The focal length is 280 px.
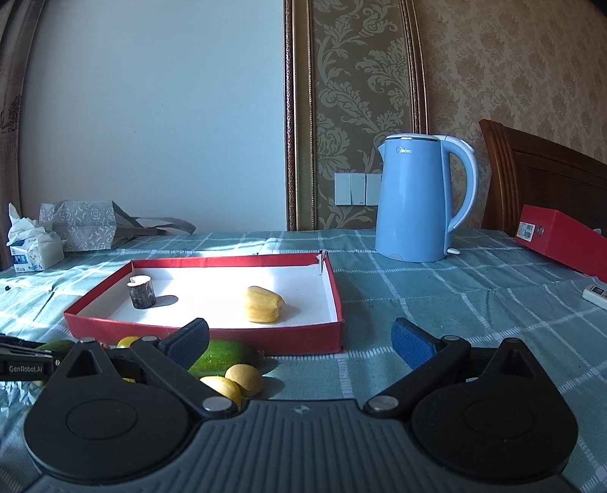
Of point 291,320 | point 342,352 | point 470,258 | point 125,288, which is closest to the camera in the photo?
point 342,352

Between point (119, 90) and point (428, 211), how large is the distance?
3.383ft

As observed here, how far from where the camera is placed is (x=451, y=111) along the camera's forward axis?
0.753 meters

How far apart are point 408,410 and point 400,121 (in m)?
0.825

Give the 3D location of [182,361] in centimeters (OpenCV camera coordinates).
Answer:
(-4.6, 4.2, 9.7)

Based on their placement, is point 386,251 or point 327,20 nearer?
point 386,251

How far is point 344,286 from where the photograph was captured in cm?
40.0

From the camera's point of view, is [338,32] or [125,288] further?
[338,32]

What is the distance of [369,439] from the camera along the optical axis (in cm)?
4.5

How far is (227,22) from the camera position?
0.658m

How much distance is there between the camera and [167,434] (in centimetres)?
4.3

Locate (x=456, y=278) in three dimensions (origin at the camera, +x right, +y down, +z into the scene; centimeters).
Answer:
(25.1, 4.2, 41.0)

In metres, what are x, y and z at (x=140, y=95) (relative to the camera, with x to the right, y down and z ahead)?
(-0.538, -0.528, 0.734)

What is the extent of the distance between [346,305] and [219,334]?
6.66 inches

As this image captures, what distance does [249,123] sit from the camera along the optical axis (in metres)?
0.749

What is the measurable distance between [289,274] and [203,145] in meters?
0.571

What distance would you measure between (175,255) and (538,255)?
31.75 inches

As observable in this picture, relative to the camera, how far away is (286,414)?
53 mm

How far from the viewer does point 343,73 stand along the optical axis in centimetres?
68.1

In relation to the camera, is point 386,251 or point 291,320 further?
point 386,251

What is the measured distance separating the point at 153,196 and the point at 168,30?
59.2cm

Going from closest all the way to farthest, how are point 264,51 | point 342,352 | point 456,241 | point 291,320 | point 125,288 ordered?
1. point 342,352
2. point 291,320
3. point 125,288
4. point 456,241
5. point 264,51

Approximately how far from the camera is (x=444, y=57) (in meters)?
0.697
